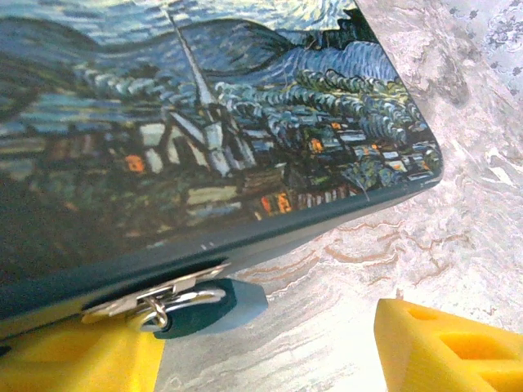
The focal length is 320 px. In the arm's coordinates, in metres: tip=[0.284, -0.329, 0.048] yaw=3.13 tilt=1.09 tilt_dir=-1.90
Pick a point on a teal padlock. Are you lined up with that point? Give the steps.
Teal padlock: pixel (216, 306)
Spot straight below the gripper: (227, 331)
Gap right in the image ≈ -0.022 m
Gap up in the image ≈ -0.001 m
Image right, in the arm's axes = (cos(yaw), sin(yaw)) = (cos(3.13), sin(3.13)) = (-1.000, 0.012)
Image up, in the arm's axes = (-sin(yaw), cos(yaw)) = (-0.012, -1.000)
Move = gap right · image right + gap up · image up = -0.022 · (-1.000, 0.012) + (-0.001) · (-0.012, -1.000) = (0.022, 0.001) m
New position = tip + move = (0.284, -0.329) + (0.022, 0.001) = (0.306, -0.328) m
Length of the move = √(0.022² + 0.001²) = 0.022 m
Lined up (within 0.02 m)? 0.022 ≥ 0.02, so no
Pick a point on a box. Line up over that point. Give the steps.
Box: pixel (245, 122)
Spot straight below the gripper: (227, 331)
Gap right in the image ≈ -0.032 m, ignoring height (the point only appears right of the landing spot because of the viewpoint)
Gap up in the image ≈ 0.024 m
Image right, in the arm's axes = (cos(yaw), sin(yaw)) = (cos(3.13), sin(3.13)) = (-1.000, 0.012)
Image up, in the arm's axes = (-sin(yaw), cos(yaw)) = (-0.012, -1.000)
Move = gap right · image right + gap up · image up = -0.032 · (-1.000, 0.012) + 0.024 · (-0.012, -1.000) = (0.032, -0.024) m
New position = tip + move = (0.284, -0.329) + (0.032, -0.024) = (0.316, -0.353) m
Length of the move = √(0.032² + (-0.024)²) = 0.040 m
Lined up before the move (within 0.02 m)? 0.040 ≥ 0.02, so no
